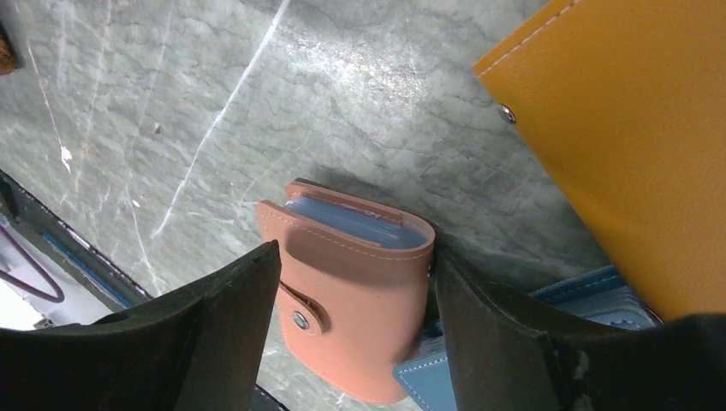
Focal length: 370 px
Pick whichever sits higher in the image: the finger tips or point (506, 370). The finger tips.
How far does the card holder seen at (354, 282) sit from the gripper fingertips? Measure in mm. About 13 mm.
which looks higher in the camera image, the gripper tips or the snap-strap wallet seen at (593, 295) The gripper tips.
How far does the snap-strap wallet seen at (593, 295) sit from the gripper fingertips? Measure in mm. About 85 mm.
